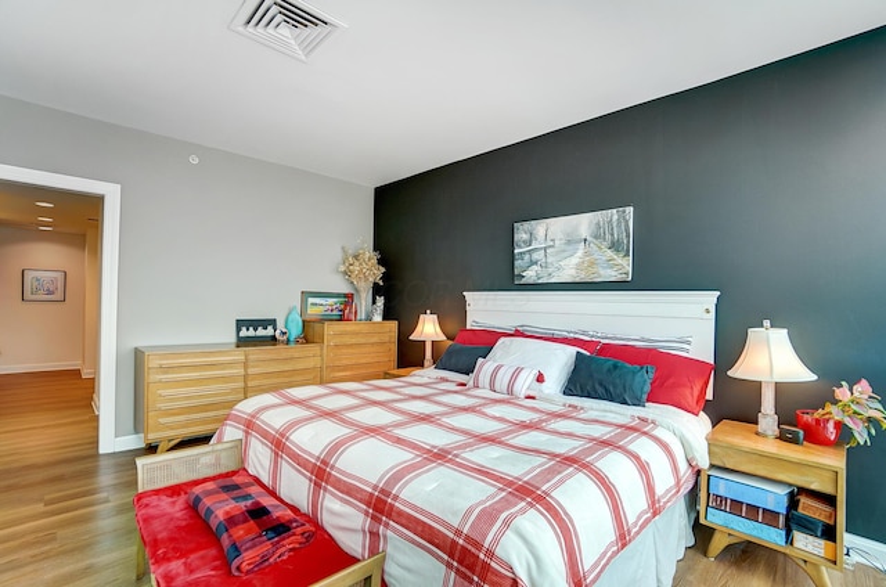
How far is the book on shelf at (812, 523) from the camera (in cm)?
183.4
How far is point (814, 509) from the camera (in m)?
1.861
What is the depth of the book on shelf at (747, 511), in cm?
197.4
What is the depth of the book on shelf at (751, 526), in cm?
195.7
